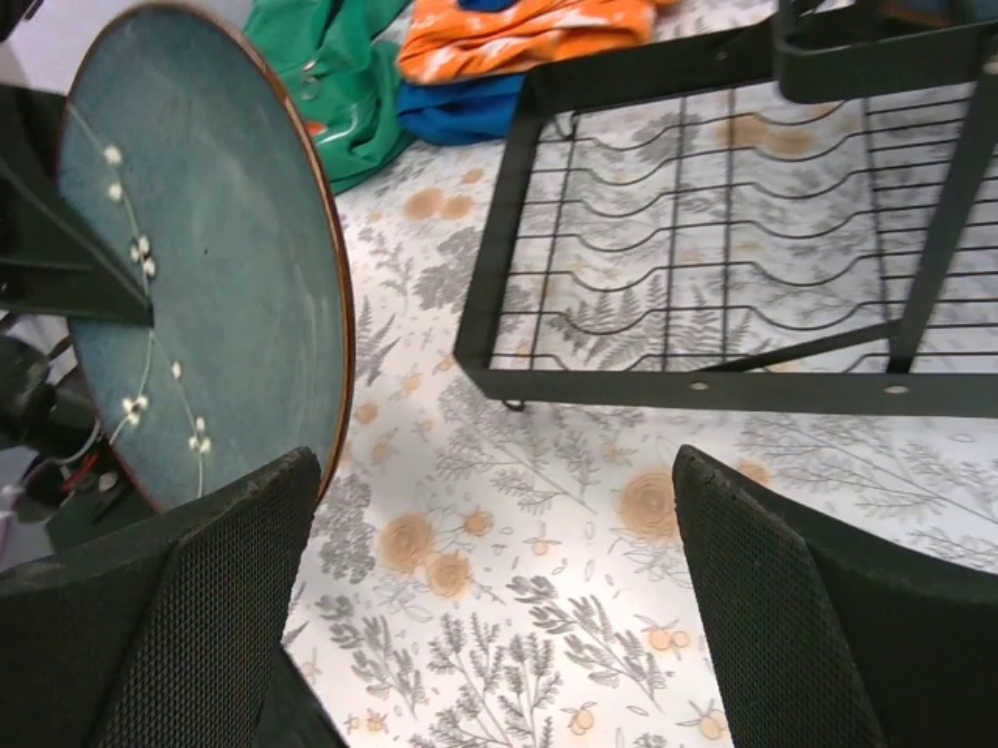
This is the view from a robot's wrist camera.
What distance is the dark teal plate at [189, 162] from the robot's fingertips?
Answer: About 18.1 cm.
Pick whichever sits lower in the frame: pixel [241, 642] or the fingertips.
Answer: In the frame, pixel [241, 642] appears lower than the fingertips.
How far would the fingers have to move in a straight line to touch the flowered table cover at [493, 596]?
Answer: 26.2 cm in a straight line.
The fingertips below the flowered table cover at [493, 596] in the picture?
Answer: No.
